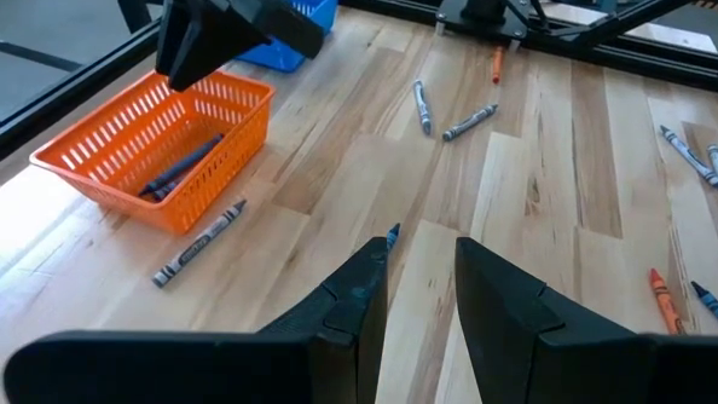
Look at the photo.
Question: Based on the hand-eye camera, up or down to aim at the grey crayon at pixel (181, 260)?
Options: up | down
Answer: down

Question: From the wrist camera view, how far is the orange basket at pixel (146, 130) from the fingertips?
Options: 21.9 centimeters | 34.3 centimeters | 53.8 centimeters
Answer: 34.3 centimeters

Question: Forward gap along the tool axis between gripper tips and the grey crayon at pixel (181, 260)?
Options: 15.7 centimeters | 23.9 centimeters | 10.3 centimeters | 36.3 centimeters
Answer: 15.7 centimeters

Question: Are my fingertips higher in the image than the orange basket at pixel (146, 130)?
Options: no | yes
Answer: no

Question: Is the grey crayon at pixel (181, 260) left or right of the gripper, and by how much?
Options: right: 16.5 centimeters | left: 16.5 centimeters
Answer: left: 16.5 centimeters

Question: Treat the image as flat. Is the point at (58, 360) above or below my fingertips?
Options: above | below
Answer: below

